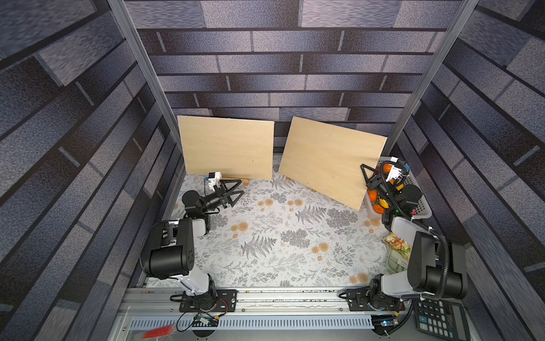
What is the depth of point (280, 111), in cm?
106.4
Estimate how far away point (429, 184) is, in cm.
90.4
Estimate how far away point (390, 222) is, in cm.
67.7
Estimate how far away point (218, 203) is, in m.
0.778
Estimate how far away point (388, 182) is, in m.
0.740
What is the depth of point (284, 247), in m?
0.883
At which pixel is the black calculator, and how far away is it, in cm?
(439, 316), 70.7 cm
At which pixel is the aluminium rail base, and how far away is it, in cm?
(392, 314), 73.1 cm
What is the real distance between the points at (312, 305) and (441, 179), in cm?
71.2
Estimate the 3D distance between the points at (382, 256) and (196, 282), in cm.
72.5
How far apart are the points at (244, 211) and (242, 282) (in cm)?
30.7
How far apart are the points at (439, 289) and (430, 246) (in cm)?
8.8
